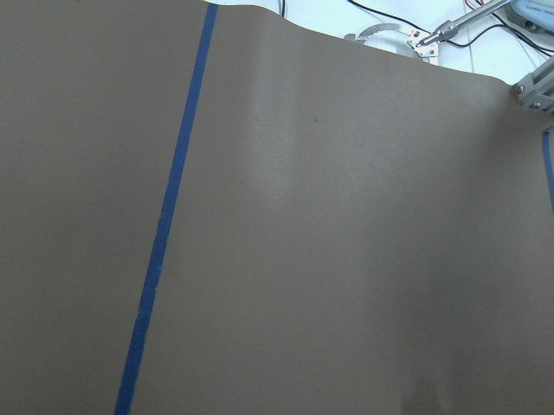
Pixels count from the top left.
<question>The spot at pixel [98, 364] or the spot at pixel [270, 77]: which one is farther away from the camera?</question>
<answer>the spot at pixel [270, 77]</answer>
<question>Say how far the spot at pixel [98, 364] is from the spot at pixel [499, 43].</question>
<answer>75.3cm</answer>
<question>Which lies at the greater depth: the spot at pixel [78, 47] or the spot at pixel [499, 43]?</question>
<answer>the spot at pixel [499, 43]</answer>
<question>Find the distance between the spot at pixel [78, 47] and the spot at pixel [455, 122].</question>
<answer>38.7cm</answer>
<question>Depth to the spot at pixel [359, 221], please.</question>
<answer>36.7cm</answer>
<question>What's the distance between the spot at pixel [481, 172] and the spot at pixel [270, 77]?</question>
<answer>24.2cm</answer>
<question>Along the viewing direction, how far away is the spot at pixel [481, 172]?</question>
<answer>42.4cm</answer>
